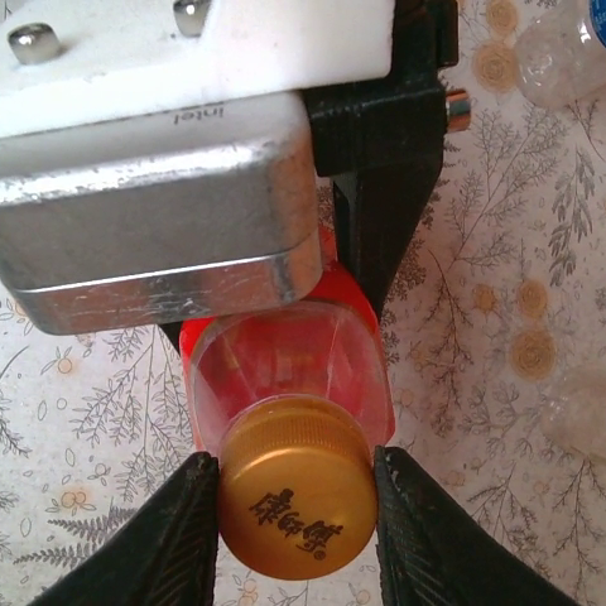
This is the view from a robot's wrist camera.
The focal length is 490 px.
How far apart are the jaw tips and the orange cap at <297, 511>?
approximately 0.01 m
